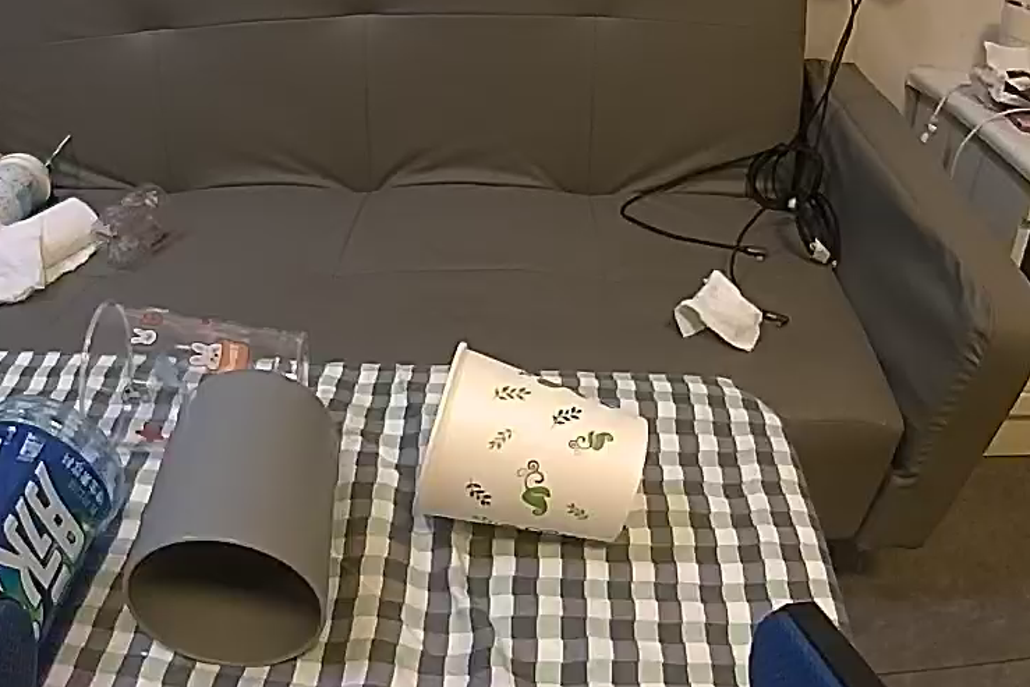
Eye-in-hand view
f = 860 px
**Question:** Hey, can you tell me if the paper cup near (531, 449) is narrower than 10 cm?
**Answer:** Yes

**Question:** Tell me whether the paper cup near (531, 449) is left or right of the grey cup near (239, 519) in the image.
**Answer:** Right

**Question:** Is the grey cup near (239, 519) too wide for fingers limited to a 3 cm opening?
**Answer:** Yes

